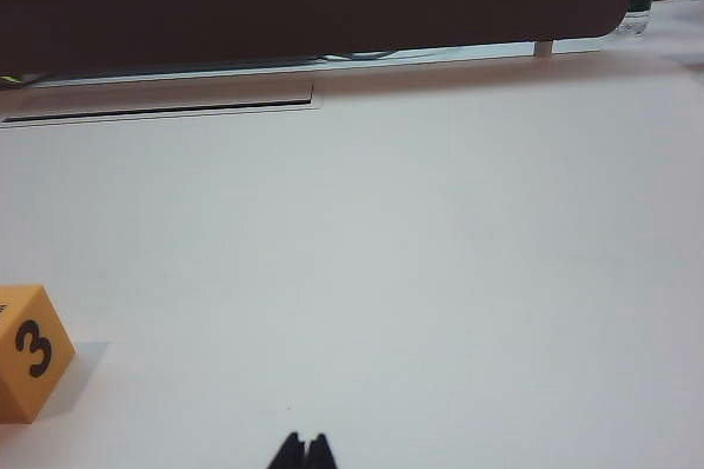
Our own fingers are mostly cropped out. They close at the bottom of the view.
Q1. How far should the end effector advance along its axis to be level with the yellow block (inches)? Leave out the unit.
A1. 5

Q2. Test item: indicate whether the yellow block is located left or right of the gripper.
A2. left

